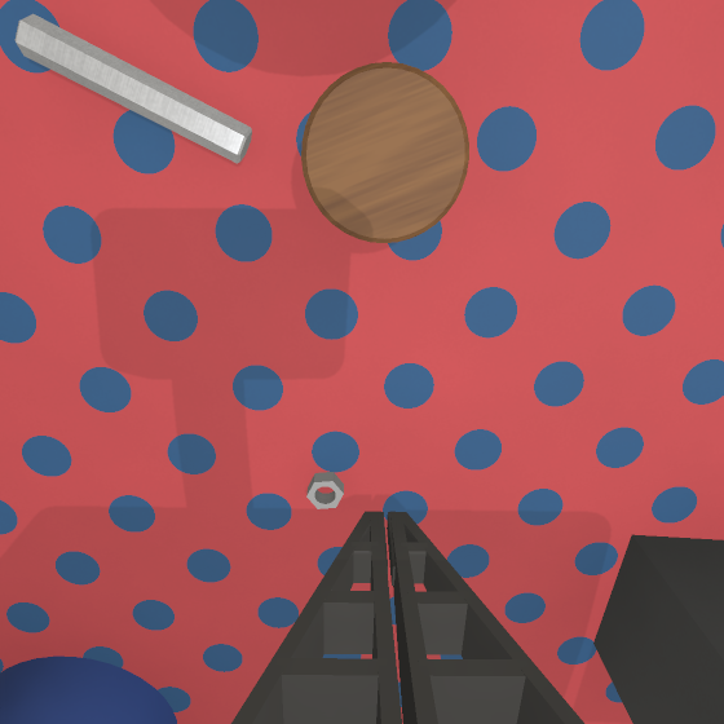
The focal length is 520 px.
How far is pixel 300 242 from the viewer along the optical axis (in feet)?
0.43

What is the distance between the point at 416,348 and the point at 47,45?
0.351 ft

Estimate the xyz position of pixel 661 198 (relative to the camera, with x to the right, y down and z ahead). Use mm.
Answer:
(74, -41, 128)

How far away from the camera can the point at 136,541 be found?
165 mm

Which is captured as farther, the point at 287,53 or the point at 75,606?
the point at 75,606

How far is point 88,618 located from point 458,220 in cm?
17.7

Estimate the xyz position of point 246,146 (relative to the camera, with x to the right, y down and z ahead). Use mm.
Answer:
(-27, -49, 118)

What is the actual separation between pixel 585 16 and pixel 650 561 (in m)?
0.15

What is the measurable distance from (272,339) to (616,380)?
0.320 feet

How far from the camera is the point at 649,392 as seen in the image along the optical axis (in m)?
0.15

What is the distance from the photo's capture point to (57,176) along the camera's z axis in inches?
4.86

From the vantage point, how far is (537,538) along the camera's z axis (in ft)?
0.55

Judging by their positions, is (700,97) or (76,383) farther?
(76,383)

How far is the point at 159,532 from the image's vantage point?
0.537 ft

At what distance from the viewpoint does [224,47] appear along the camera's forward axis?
11.4 cm

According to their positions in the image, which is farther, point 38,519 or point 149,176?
point 38,519

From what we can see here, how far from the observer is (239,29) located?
113 mm
